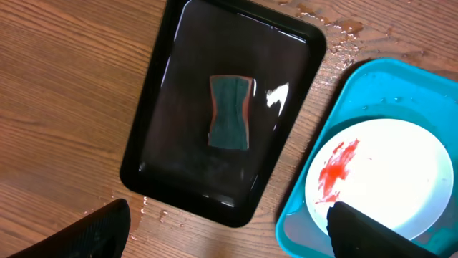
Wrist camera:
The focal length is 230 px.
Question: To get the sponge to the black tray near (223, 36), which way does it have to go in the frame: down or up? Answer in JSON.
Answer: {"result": "up"}

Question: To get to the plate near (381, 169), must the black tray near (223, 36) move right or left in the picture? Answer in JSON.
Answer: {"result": "right"}

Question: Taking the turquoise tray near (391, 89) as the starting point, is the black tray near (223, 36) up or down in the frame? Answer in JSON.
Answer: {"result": "up"}

